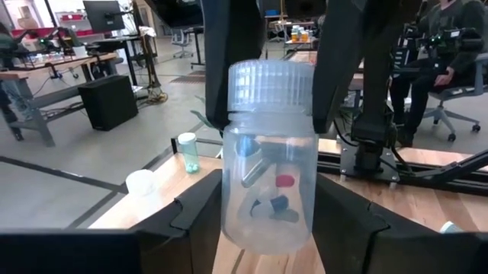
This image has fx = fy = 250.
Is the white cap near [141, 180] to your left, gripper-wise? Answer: yes
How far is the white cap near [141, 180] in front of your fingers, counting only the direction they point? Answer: About 16.3 cm, forward only.
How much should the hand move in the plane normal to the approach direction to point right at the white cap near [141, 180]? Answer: Move 13.5 cm to the left and 9.1 cm down.
